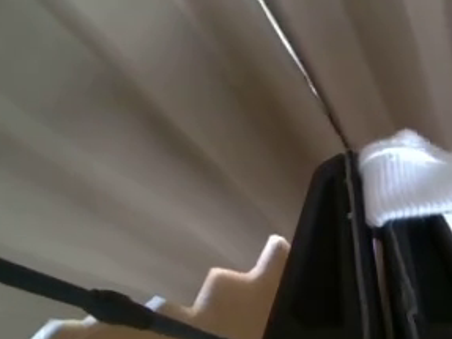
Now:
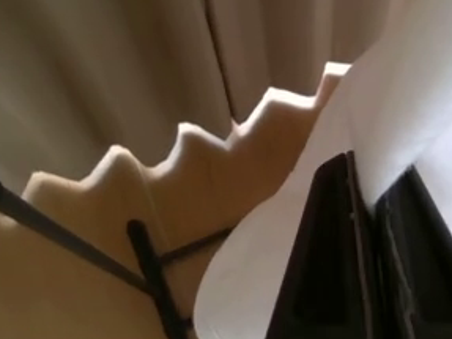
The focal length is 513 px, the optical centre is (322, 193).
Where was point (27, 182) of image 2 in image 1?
[205, 279]
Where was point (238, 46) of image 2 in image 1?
[367, 137]
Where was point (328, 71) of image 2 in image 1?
out of view
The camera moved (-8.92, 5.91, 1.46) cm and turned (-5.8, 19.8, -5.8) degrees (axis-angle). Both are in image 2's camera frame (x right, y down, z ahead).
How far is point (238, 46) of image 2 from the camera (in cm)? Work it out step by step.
Same point in image 1: (367, 137)
Lens distortion: small
Corrected for the turn = (367, 137) rotated by (5.8, -19.8, 5.8) degrees = (195, 77)
Shift in x = 195 − 238 = -43 px
Pixels from centre = 195 − 322 = -127 px
Depth = (focal length × move right − pixels from centre × move ahead) / shift = (513 × (-8.92) − (-127) × 1.46) / (-43) = (-4575.96 − (-185.42)) / (-43) = -4390.54 / (-43) = 102.1 cm
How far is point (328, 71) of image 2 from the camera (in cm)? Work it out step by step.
Same point in image 1: out of view, so can't triangulate
Estimated depth ≈ 125.0 cm
